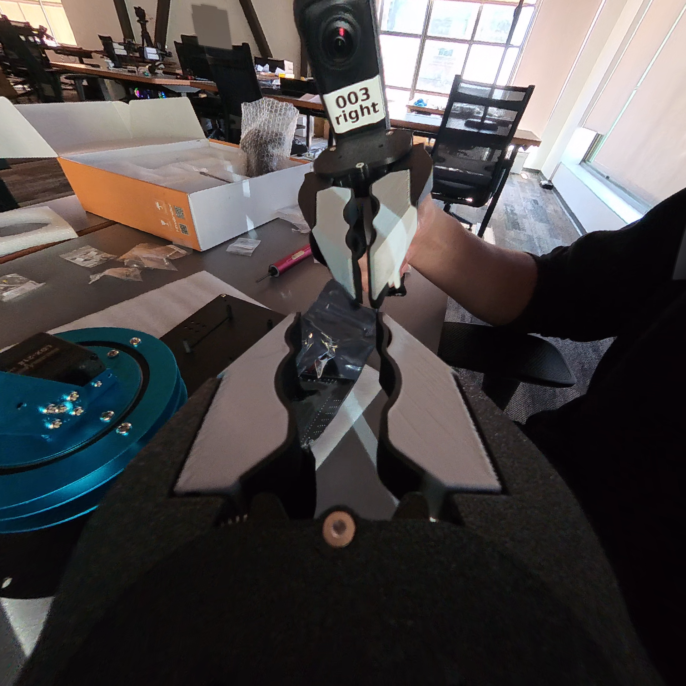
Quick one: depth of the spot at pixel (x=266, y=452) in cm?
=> 7
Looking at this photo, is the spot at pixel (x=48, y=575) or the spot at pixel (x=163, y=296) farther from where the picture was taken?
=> spot at pixel (x=163, y=296)
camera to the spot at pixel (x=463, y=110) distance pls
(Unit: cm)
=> 175
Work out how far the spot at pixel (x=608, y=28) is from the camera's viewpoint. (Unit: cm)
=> 381
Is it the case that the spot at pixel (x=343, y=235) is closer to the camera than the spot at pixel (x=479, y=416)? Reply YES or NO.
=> NO
